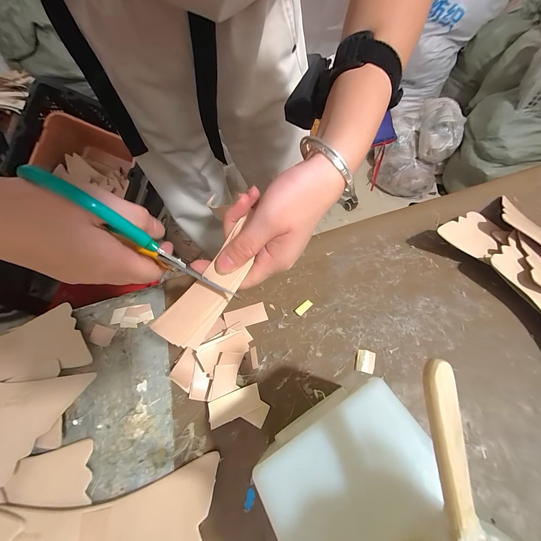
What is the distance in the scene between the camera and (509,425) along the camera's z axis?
22.6 centimetres

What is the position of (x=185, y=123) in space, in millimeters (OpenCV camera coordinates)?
(-151, -263, 422)

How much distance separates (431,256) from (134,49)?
0.48 m

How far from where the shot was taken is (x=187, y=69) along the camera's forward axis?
1.106 ft

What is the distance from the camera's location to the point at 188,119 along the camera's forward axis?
41.4 centimetres

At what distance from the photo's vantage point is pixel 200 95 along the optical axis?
352 millimetres

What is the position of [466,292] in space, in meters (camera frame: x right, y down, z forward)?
(0.239, 0.027, 0.288)

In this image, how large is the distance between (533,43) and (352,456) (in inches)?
70.25

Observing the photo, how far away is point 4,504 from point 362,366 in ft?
1.17

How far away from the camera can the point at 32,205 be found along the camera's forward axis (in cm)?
15.1

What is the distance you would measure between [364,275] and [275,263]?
169mm

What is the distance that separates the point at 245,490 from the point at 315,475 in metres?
0.13

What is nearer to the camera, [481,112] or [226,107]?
[226,107]

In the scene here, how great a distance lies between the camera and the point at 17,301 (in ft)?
2.68

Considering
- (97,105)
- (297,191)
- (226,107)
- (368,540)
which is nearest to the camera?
(368,540)

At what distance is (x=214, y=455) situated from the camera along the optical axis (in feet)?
0.74

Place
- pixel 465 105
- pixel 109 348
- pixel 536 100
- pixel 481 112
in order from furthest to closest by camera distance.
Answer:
pixel 465 105
pixel 481 112
pixel 536 100
pixel 109 348

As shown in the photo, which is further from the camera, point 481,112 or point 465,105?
point 465,105

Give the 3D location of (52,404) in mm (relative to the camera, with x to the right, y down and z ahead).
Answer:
(-222, 137, 241)

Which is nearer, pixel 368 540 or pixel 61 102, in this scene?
pixel 368 540

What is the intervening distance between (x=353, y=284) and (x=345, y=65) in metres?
0.22

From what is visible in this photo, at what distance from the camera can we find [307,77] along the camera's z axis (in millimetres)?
256

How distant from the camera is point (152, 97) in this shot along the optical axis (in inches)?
14.86
